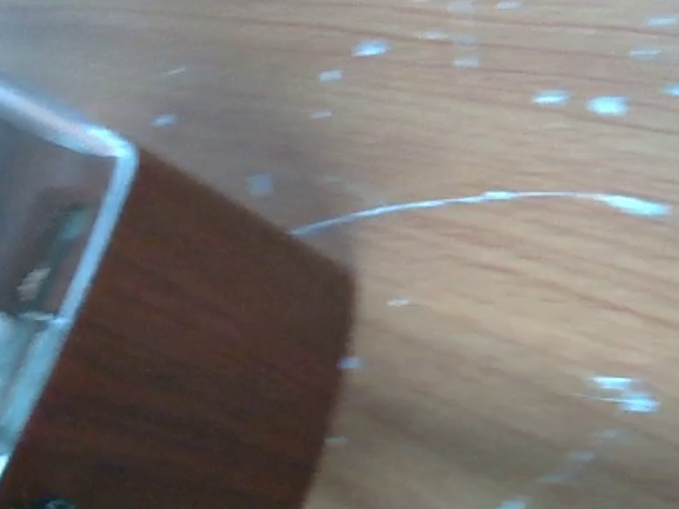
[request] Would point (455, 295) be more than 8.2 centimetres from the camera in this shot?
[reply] Yes
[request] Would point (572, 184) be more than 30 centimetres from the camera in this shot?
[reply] No
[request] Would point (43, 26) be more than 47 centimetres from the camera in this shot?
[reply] No
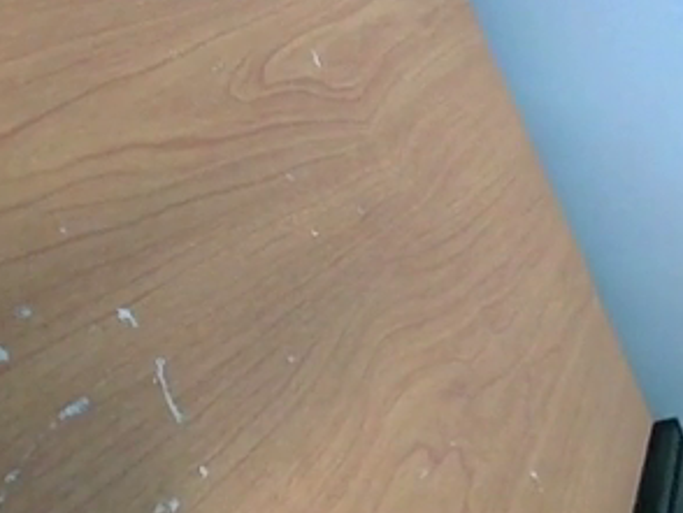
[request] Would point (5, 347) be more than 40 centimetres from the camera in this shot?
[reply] No
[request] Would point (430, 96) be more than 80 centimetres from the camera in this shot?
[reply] No
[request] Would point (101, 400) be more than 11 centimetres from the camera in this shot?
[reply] Yes
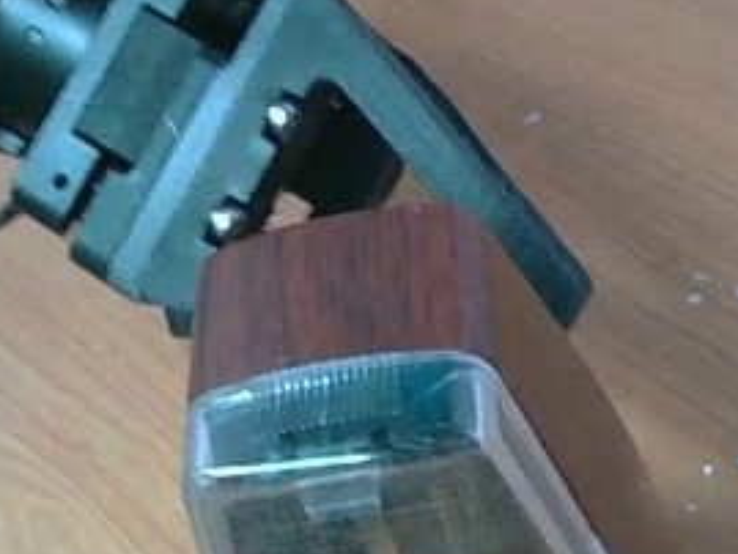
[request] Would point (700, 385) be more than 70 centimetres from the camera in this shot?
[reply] No
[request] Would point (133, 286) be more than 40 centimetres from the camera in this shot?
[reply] No
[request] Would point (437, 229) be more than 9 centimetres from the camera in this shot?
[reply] Yes
